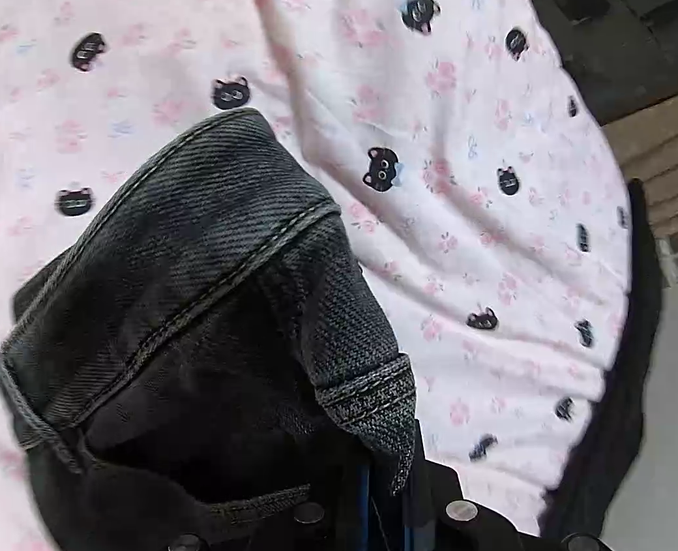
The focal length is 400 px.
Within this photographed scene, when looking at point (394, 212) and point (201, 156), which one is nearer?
point (201, 156)

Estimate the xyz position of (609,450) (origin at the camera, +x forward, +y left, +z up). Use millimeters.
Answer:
(412, -364, -227)

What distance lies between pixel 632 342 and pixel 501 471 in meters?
0.267

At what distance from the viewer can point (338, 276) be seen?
0.091 metres

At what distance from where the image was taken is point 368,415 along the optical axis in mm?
88

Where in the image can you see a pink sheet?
(312, 54)

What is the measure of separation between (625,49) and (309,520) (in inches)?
70.41

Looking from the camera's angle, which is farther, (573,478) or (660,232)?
(660,232)

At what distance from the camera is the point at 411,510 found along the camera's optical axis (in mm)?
77

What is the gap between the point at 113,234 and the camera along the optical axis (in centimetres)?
9.7

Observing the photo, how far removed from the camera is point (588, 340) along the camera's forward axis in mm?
426

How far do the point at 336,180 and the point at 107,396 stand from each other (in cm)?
23.3

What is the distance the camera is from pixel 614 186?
46.5 cm

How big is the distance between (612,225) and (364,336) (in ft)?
1.691

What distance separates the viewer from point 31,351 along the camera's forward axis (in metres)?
0.102

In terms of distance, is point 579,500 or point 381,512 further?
point 579,500

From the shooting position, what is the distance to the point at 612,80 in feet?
3.953

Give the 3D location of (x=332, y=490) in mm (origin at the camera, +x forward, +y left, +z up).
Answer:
(87, 2, -51)
